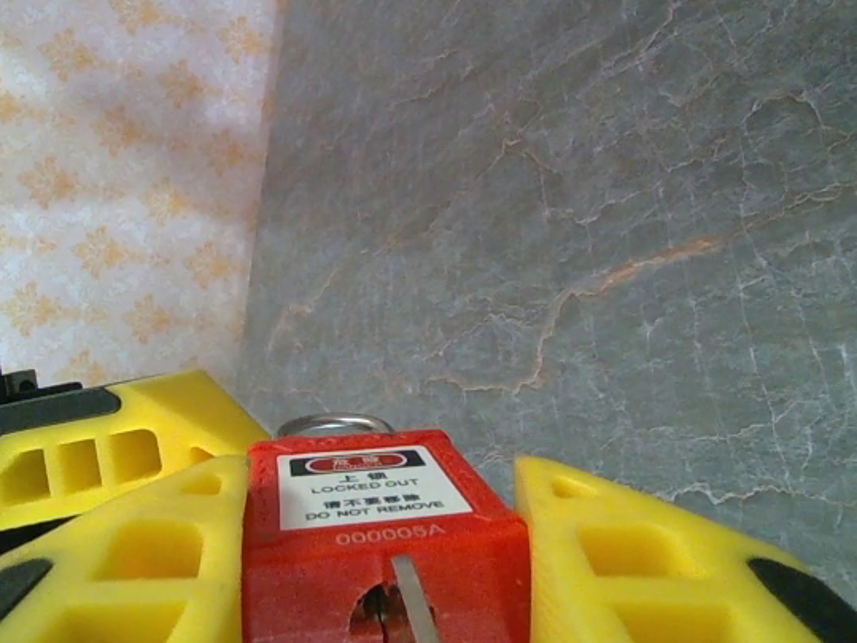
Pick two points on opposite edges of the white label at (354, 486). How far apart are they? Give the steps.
Actual size ~ 2.4 cm
Endpoints: (279, 493), (448, 479)
Apparent size = sqrt((448 - 279)**2 + (493 - 479)**2) = 170 px
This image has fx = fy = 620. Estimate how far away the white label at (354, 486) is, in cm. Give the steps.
Distance = focal length * actual size / apparent size = 620 * 2.4 / 170 = 8.8 cm
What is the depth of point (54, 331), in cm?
68.7
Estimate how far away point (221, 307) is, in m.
0.776
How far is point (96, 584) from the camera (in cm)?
6.0
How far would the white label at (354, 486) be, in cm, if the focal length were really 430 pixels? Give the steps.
Distance = focal length * actual size / apparent size = 430 * 2.4 / 170 = 6.1 cm
